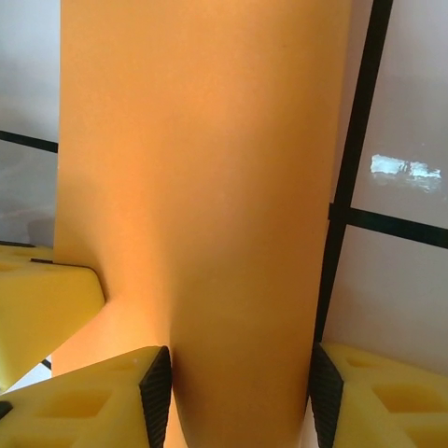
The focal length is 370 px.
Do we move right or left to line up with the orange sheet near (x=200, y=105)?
Left
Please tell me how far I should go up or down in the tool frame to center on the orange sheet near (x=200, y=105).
Up by 2.3 in
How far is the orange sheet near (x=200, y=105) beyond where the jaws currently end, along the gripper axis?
About 1.1 in
